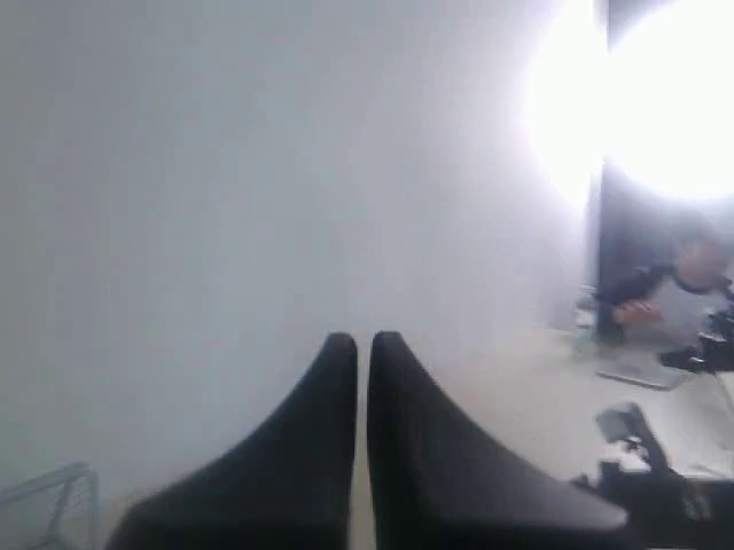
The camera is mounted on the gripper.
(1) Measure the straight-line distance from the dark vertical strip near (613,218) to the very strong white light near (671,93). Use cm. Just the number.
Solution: 42.7
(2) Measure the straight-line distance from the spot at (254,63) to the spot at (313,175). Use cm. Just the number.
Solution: 20.9
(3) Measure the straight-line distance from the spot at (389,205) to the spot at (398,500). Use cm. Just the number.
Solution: 108.3
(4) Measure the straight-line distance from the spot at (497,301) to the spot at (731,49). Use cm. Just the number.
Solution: 105.0
